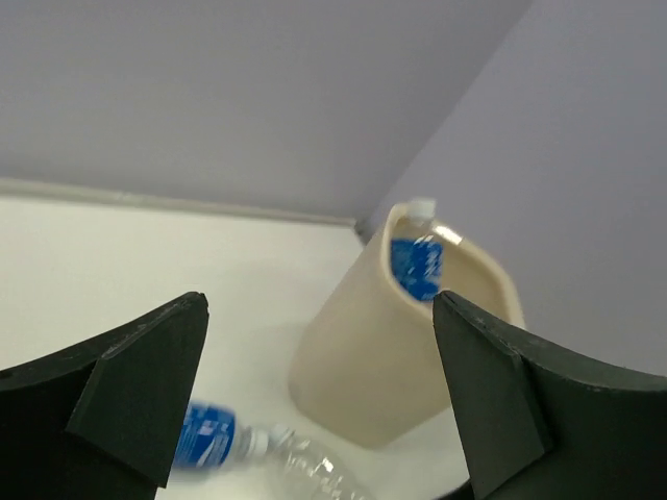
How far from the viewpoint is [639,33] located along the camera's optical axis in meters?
0.583

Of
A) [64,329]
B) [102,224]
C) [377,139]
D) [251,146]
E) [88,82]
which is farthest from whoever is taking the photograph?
[377,139]

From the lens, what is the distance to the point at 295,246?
80.4cm

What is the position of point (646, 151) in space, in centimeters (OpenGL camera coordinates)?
(44.2, 14.9, -57.4)

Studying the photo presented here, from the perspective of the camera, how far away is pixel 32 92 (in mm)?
504

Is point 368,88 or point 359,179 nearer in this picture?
point 368,88

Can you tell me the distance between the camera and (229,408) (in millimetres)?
507

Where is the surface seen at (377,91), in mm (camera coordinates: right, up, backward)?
(74, 296, -729)

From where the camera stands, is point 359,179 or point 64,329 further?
point 359,179

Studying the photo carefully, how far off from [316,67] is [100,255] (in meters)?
0.430

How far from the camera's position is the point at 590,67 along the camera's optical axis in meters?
0.632

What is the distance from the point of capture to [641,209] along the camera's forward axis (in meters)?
0.578

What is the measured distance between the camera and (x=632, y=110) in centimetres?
58.8

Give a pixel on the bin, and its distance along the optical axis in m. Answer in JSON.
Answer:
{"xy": [381, 366], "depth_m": 0.447}

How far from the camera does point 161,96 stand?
0.575m

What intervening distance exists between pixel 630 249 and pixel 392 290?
0.421 m

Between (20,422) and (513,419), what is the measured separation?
0.294 feet

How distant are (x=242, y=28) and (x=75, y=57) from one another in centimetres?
21.0
